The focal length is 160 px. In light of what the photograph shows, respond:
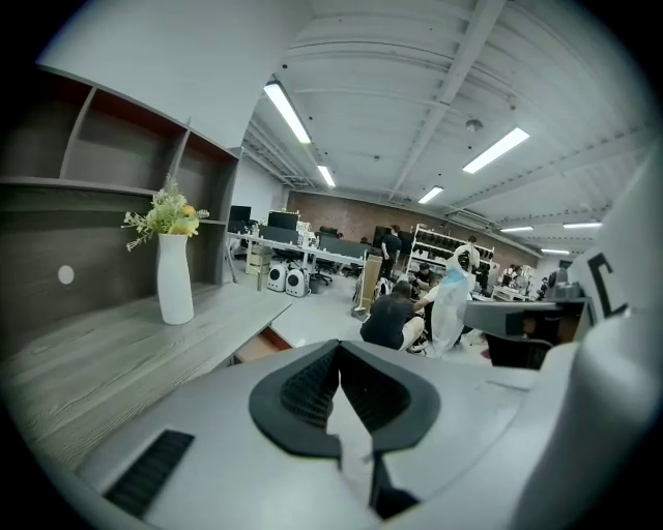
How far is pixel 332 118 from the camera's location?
6.687ft

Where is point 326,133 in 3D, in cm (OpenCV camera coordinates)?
(-13.6, -249.3, 247.2)

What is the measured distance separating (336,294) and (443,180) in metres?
3.682

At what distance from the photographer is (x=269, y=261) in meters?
3.479

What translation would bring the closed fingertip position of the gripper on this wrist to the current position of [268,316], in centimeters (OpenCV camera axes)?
(-22.5, 12.2, 37.6)

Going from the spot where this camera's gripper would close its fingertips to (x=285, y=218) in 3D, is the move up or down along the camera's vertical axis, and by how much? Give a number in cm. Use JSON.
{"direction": "up", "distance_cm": 88.7}

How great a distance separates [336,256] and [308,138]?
1965 mm

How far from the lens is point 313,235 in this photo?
3032 mm

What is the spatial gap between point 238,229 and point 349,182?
3.575 metres

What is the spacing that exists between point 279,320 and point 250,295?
49.97 inches

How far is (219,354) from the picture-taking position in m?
0.273

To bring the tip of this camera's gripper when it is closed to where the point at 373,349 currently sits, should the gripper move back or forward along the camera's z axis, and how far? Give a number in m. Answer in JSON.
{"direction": "back", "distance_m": 0.018}

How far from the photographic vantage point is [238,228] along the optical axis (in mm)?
3018

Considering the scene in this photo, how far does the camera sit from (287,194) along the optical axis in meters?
5.283

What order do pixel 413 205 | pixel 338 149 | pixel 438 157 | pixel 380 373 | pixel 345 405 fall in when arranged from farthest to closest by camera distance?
1. pixel 413 205
2. pixel 338 149
3. pixel 438 157
4. pixel 345 405
5. pixel 380 373

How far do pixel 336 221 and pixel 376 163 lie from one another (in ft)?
7.573

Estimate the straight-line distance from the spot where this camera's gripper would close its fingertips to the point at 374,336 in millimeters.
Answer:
1382

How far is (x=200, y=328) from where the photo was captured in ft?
1.066

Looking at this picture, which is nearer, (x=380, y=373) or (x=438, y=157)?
(x=380, y=373)

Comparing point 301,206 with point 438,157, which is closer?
point 438,157

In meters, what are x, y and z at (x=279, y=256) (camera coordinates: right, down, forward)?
(-1.318, -0.181, 3.650)

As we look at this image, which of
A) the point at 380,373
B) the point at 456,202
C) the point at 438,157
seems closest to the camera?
the point at 380,373

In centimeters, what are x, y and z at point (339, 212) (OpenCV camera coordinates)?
(17.7, -171.3, 509.9)

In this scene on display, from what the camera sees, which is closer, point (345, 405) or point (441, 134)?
point (345, 405)

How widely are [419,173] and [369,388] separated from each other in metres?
4.243

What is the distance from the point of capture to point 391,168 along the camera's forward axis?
326.4 centimetres

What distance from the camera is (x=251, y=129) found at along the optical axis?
229.6 centimetres
